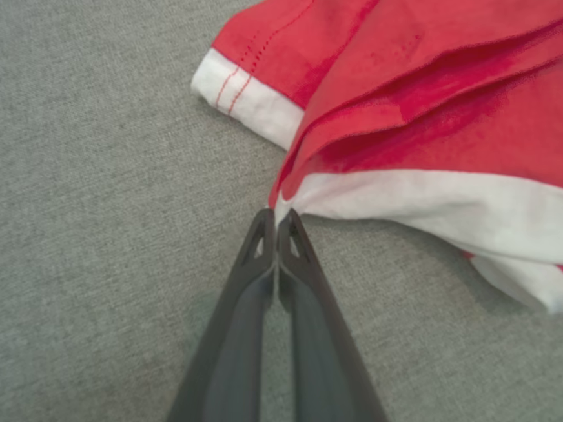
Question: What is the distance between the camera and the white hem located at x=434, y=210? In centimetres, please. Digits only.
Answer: 9.9

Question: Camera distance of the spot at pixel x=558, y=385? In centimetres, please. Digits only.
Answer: 11.6

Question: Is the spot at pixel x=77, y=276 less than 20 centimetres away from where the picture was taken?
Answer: Yes.

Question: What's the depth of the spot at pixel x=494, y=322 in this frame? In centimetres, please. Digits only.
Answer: 11.6

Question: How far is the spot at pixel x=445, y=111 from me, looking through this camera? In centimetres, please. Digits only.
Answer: 9.8

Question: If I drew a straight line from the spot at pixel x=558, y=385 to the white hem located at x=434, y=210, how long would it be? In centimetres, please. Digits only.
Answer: 8.7

